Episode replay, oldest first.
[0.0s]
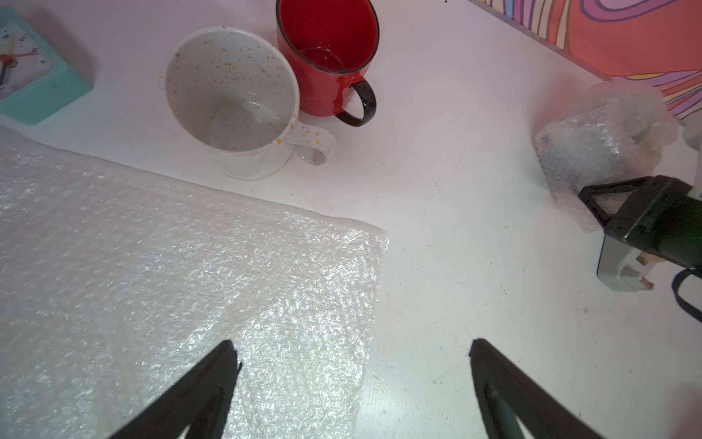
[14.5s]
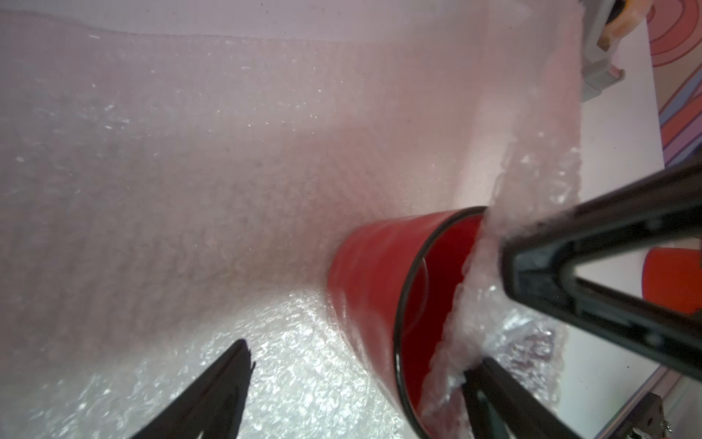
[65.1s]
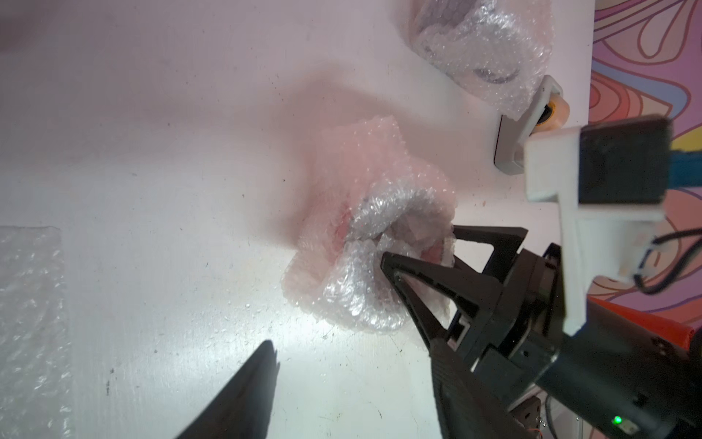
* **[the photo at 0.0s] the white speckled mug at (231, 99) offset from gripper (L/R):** left: 12 cm
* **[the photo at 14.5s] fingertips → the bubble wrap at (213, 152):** 12 cm
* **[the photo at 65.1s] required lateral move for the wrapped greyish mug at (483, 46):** right
